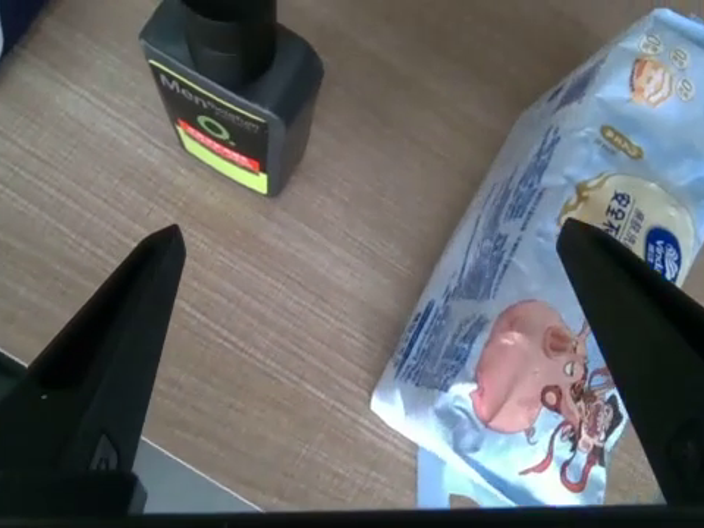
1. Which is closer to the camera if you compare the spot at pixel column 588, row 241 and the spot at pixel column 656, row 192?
the spot at pixel column 588, row 241
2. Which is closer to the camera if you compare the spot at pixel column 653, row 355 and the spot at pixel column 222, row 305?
the spot at pixel column 653, row 355
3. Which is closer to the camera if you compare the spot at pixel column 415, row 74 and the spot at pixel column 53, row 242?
the spot at pixel column 53, row 242
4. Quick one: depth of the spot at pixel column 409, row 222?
0.285 m
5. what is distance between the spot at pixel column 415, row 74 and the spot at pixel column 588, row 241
0.221 m
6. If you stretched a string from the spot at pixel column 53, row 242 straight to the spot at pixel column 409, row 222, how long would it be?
0.196 m
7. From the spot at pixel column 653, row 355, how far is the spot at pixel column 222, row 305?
0.210 m
